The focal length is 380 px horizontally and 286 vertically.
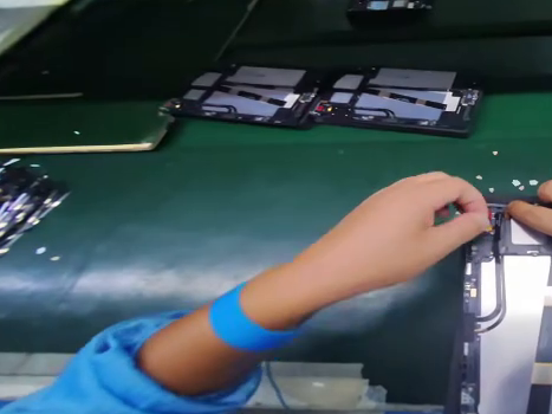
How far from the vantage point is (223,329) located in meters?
0.27

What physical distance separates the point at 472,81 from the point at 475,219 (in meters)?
0.38

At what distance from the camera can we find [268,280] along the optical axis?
274 millimetres

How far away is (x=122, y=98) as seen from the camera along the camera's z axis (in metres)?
0.79

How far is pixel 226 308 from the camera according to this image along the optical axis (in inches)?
10.88

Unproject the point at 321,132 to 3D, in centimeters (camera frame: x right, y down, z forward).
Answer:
(5.5, -14.1, 58.1)

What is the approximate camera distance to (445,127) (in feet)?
1.56

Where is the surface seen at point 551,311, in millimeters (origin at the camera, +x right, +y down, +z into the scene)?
(186, 108, 239)

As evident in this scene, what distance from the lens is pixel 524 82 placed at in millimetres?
449

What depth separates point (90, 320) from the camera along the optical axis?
61.6cm

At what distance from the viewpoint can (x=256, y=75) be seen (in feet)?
2.26

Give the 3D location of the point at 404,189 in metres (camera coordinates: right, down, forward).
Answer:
(0.083, -0.014, 0.266)

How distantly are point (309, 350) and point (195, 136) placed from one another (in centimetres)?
43.7

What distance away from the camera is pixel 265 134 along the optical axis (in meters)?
0.62
